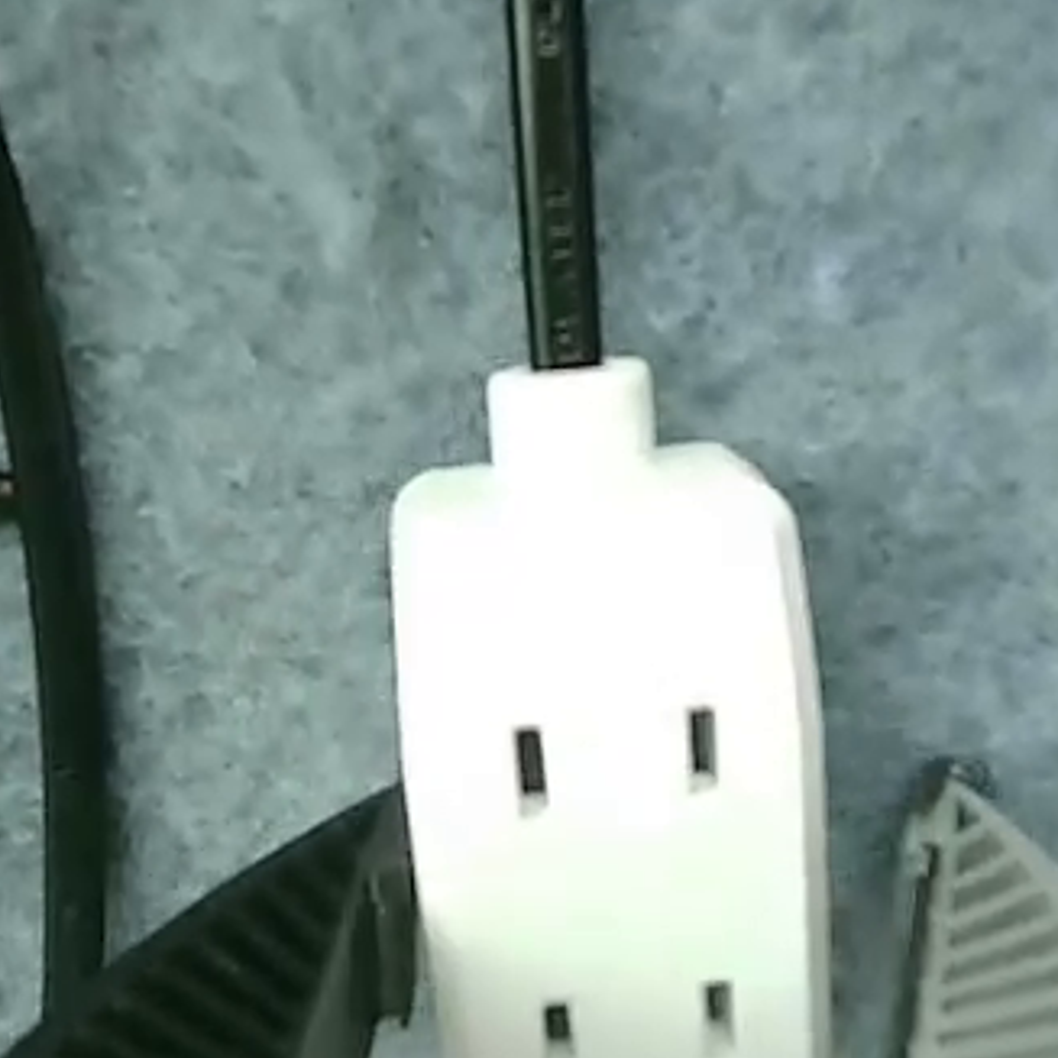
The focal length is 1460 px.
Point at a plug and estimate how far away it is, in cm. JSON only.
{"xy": [609, 700], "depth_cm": 10.6}
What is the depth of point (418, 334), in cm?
11.2
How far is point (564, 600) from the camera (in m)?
0.105
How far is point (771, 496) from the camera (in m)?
0.104
